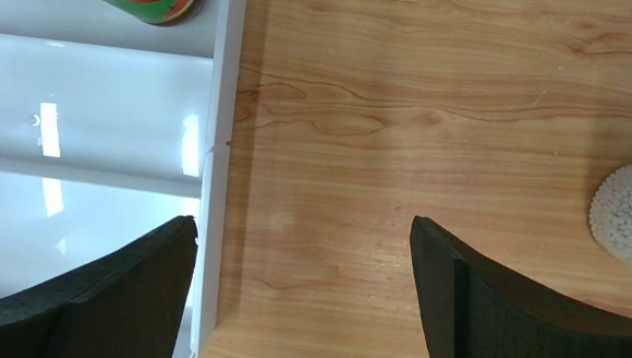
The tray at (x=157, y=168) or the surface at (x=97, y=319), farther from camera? The tray at (x=157, y=168).
